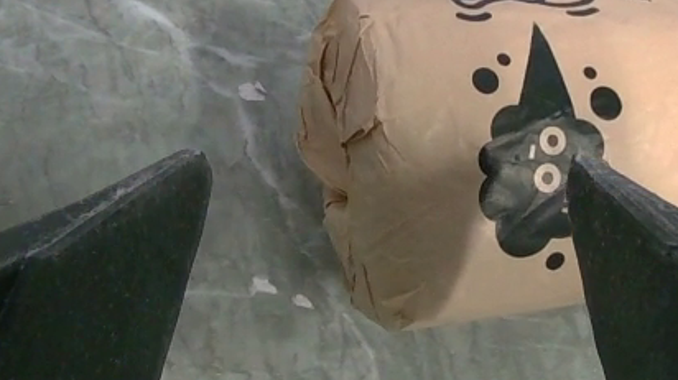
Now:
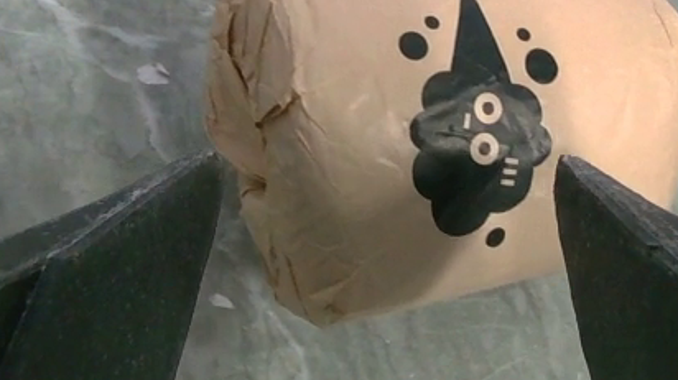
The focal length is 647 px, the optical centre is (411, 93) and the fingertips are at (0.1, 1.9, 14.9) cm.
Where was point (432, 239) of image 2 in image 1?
[495, 258]
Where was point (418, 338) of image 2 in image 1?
[481, 351]
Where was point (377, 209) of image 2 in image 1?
[446, 228]
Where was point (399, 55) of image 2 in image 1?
[472, 89]
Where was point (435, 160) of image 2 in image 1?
[500, 186]
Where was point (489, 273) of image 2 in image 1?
[549, 294]
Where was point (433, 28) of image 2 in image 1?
[505, 65]
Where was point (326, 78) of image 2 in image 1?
[405, 107]
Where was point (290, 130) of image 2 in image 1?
[371, 152]
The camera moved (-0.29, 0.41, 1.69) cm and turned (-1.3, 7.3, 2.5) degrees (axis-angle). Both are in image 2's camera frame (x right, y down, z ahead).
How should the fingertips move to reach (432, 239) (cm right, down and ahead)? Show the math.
Match in image 1: (495, 258)
Lens distortion: small
Without the rotation = (495, 258) rotated by (1.3, -7.3, -2.5) degrees = (419, 239)
Parallax in x = 419 - 432 = -13 px
Pixels from centre = 419 - 411 = 8 px
Depth = (focal length * move right - pixels from centre * move ahead) / parallax = (647 * (-0.29) - 8 * 1.69) / (-13) = (-187.63 - 13.52) / (-13) = -201.15 / (-13) = 15.5 cm
Right of the camera = (x - centre x) * depth / focal length = (432 - 411) * 15.5 / 647 = 0.5 cm
Down from the camera = (y - centre y) * depth / focal length = (239 - 93) * 15.5 / 647 = 3.5 cm
Offset = (right, down, depth) - fingertips = (0.5, 3.5, 15.5) - (0.1, 1.9, 14.9) = (0.4, 1.6, 0.6) cm
Would the fingertips close on that exact spot? maybe
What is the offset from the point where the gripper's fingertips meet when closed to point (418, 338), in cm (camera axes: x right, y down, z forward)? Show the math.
Match in image 1: (481, 351)
Lens distortion: small
Without the rotation = (481, 351) rotated by (1.3, -7.3, -2.5) degrees = (409, 331)
Parallax in x = 409 - 418 = -9 px, too small to triangulate
Depth by eye: about 23.2 cm
Right of the camera = (x - centre x) * depth / focal length = (418 - 411) * 23.2 / 647 = 0.3 cm
Down from the camera = (y - centre y) * depth / focal length = (338 - 93) * 23.2 / 647 = 8.8 cm
Offset = (right, down, depth) - fingertips = (0.3, 8.8, 23.2) - (0.1, 1.9, 14.9) = (0.2, 6.9, 8.3) cm
Would the fingertips close on that exact spot? no
